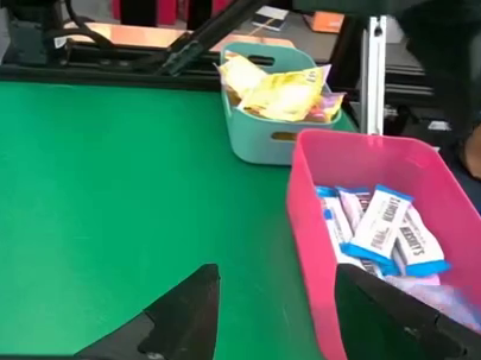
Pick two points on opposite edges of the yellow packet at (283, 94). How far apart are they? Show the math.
Physical span ≈ 6.9 cm
Edges: (248, 94), (320, 94)
Span in the image = 320 − 248 = 72 px
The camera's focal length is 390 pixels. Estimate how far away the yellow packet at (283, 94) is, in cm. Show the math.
Depth = focal length × physical span ÷ span in the image = 390 × 6.9 ÷ 72 = 37.4 cm
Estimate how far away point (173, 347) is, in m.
0.063
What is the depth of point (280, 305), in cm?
28.1
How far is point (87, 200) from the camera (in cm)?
32.1
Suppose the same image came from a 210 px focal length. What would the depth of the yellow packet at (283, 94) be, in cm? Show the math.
Depth = focal length × physical span ÷ span in the image = 210 × 6.9 ÷ 72 = 20.1 cm
